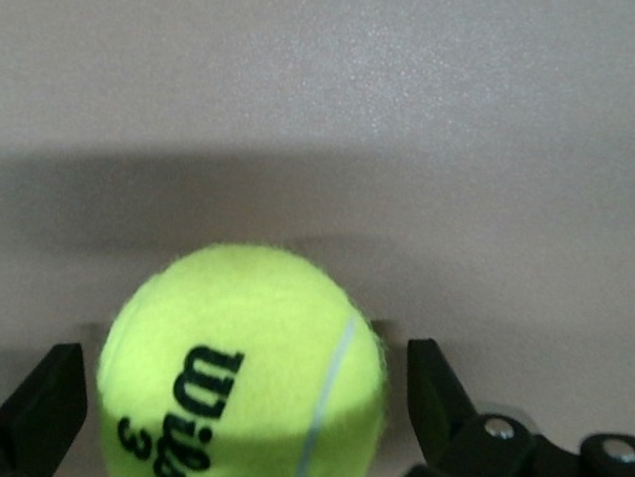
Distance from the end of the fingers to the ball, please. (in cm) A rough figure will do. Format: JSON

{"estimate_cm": 6}

